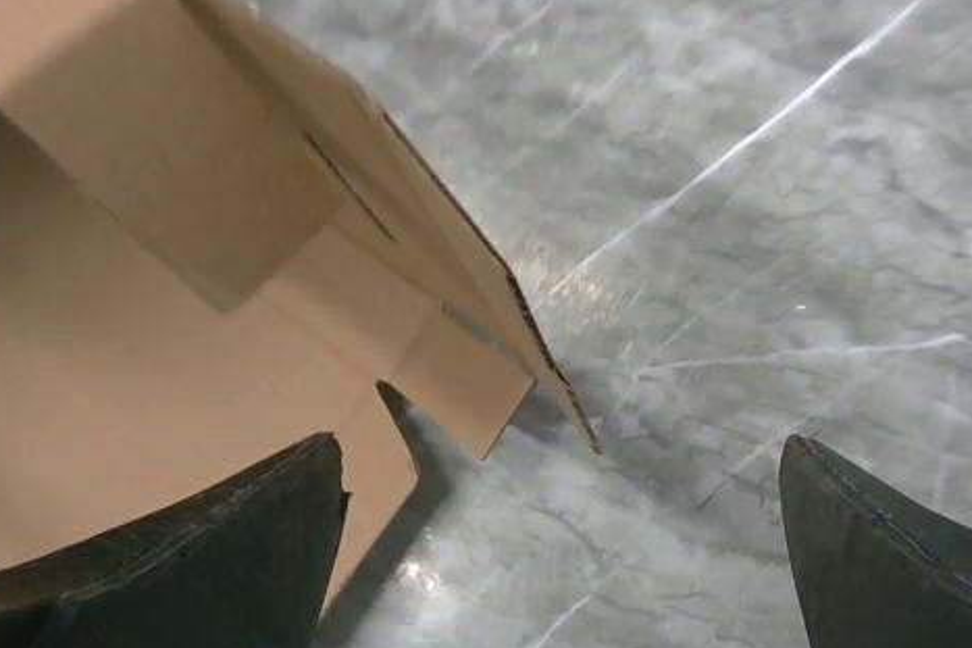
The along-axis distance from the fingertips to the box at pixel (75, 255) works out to 11.2 centimeters.
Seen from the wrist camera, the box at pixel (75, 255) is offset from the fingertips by 16.3 centimeters to the left.
